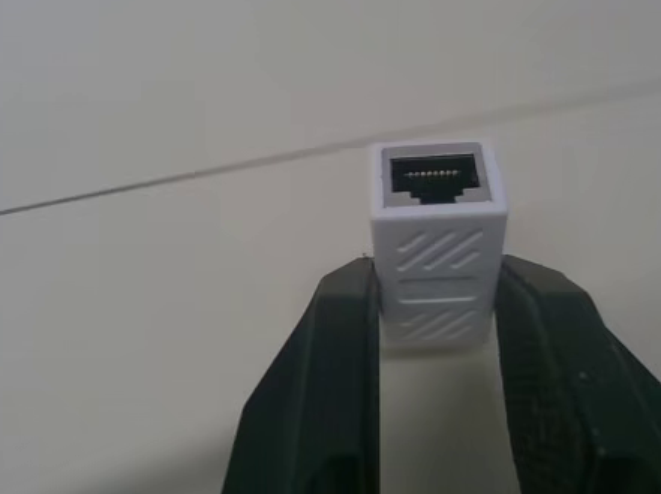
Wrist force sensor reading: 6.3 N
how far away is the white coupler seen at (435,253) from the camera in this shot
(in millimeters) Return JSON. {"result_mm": 89}
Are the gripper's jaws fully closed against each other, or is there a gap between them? There's a gap; they're partly open.
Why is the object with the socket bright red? It isn't red; it's white.
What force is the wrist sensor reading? 6.3 N
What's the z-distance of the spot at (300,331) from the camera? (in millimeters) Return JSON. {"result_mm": 75}
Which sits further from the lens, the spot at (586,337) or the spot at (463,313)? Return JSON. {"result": "spot at (463,313)"}
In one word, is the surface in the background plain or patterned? Plain
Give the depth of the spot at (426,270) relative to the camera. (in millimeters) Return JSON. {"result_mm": 92}
